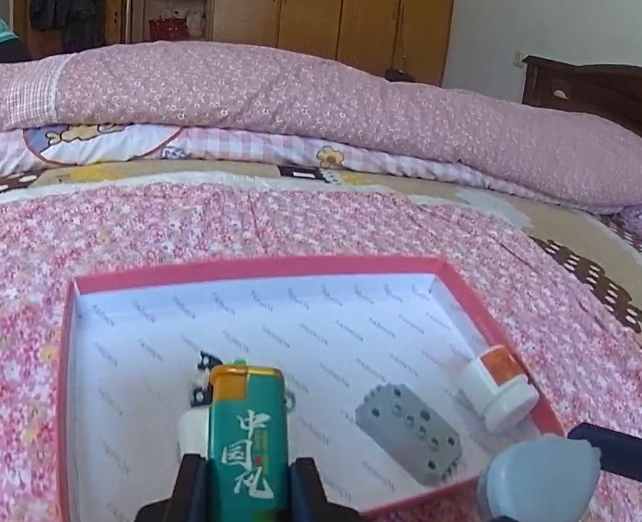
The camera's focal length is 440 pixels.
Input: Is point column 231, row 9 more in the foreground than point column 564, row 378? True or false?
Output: False
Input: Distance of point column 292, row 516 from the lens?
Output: 3.8 in
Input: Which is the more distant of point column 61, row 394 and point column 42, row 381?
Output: Point column 42, row 381
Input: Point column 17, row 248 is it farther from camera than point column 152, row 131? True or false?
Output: False
